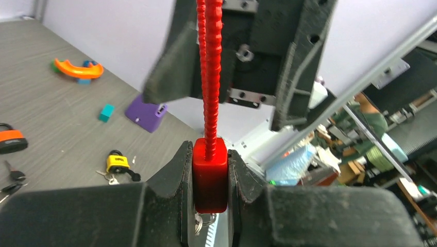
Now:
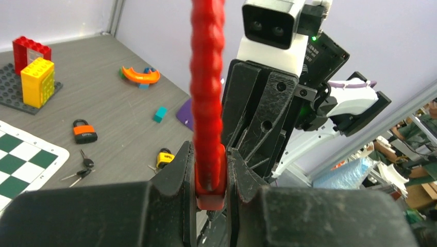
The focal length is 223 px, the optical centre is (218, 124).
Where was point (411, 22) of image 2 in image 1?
[343, 23]
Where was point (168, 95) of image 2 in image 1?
[114, 91]
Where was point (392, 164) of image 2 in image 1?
[328, 148]
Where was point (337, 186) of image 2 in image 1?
[287, 172]
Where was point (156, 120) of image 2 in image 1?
[102, 119]
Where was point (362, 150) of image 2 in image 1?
[305, 138]
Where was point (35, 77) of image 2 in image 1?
out of view
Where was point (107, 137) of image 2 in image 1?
[41, 143]
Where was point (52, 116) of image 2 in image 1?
out of view
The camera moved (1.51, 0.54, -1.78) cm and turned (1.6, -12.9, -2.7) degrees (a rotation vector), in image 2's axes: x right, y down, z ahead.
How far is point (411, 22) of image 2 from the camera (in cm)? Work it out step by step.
In image 1: (343, 23)
Lens distortion: small
Corrected for the turn = (343, 23) rotated by (-1.6, 12.9, 2.7) degrees = (423, 22)
Parallax in x = 423 − 411 = 12 px
Pixels from centre = 423 − 218 = 205 px
Depth = (focal length × move right − pixels from centre × move ahead) / parallax = (223 × 1.51 − 205 × (-1.78)) / 12 = (336.73 − (-364.9)) / 12 = 701.63 / 12 = 58.5 cm
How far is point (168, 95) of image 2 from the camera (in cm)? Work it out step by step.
In image 1: (114, 91)
Lens distortion: small
Corrected for the turn = (114, 91) rotated by (-1.6, 12.9, 2.7) degrees = (172, 96)
Parallax in x = 172 − 168 = 4 px, too small to triangulate
Depth ≈ 82.3 cm
